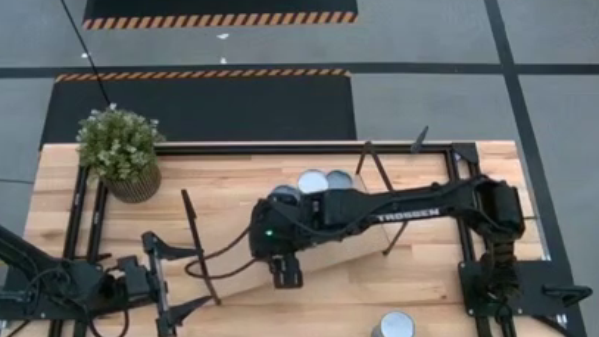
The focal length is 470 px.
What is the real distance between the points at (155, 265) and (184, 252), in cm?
5.6
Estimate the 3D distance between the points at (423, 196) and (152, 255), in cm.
45.5
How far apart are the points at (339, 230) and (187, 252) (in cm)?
26.2
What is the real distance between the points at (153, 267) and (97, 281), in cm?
10.5
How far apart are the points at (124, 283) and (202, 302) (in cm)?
13.1
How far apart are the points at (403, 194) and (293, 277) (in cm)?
26.8
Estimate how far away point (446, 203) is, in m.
0.678
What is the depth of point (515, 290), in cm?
92.3
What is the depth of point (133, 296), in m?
0.717
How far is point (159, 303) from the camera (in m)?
0.771
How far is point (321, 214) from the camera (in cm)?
73.8
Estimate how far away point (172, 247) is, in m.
0.799
